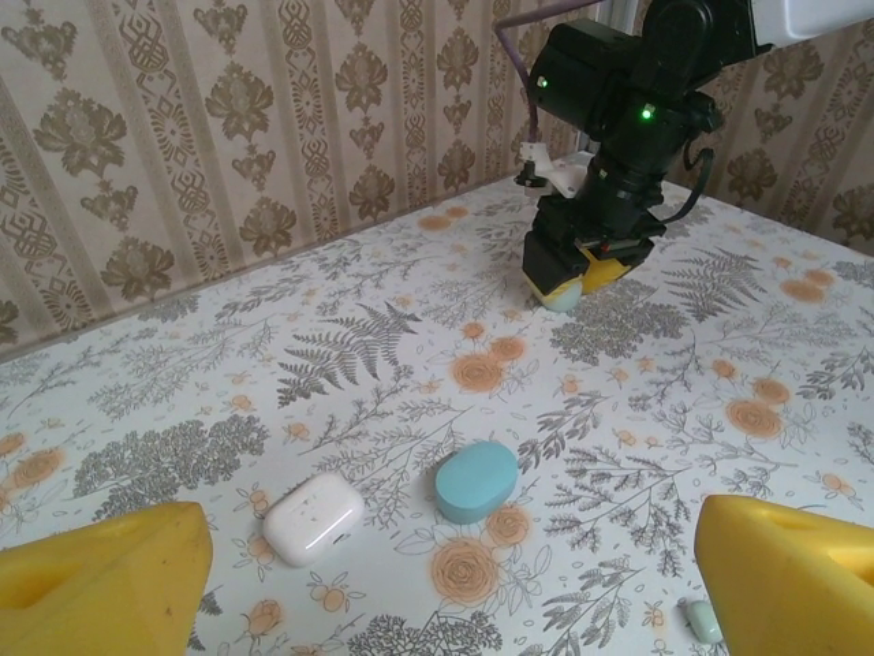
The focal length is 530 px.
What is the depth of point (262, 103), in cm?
53.8
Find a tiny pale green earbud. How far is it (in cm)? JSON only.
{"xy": [701, 621], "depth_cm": 29.0}
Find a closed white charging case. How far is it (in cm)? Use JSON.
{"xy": [313, 517], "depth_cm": 32.4}
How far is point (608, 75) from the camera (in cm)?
38.7
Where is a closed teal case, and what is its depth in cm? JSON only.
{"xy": [477, 481], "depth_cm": 34.2}
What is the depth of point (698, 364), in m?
0.462
